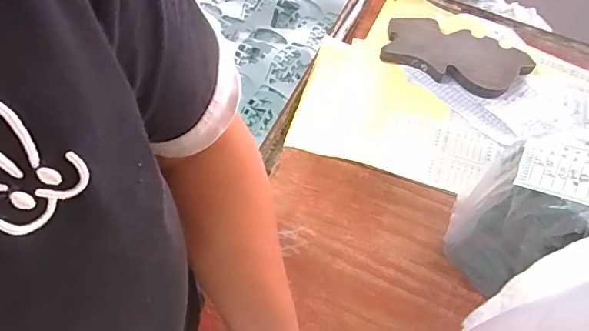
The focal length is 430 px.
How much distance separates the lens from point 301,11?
1376 mm

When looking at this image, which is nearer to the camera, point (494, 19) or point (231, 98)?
point (231, 98)

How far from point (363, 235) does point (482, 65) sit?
30.7 cm

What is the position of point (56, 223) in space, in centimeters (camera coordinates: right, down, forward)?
(-7.5, 1.8, 13.7)

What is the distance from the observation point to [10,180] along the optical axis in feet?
0.411

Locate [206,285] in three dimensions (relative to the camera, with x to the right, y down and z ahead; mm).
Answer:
(-70, 95, 343)

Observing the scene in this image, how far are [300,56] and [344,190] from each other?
748 millimetres

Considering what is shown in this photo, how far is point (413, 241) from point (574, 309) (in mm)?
374

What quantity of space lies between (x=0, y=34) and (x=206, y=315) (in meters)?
0.440

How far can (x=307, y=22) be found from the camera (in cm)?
134.8

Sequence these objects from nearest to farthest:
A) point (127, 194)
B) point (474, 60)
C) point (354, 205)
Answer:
point (127, 194) → point (354, 205) → point (474, 60)

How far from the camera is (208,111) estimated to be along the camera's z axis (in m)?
0.269

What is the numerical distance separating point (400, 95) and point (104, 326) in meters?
0.548

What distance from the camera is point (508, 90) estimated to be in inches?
24.56

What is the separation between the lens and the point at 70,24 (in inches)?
5.22

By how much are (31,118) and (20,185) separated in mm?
21

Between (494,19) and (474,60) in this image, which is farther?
(494,19)

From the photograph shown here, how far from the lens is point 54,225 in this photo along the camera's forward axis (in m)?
0.136

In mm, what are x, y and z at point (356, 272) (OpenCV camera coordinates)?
(75, 129, 525)

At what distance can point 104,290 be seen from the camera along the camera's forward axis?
0.152 m

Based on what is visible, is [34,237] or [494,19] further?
[494,19]

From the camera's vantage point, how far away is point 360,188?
57.3cm

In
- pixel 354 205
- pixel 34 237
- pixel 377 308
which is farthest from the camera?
pixel 354 205
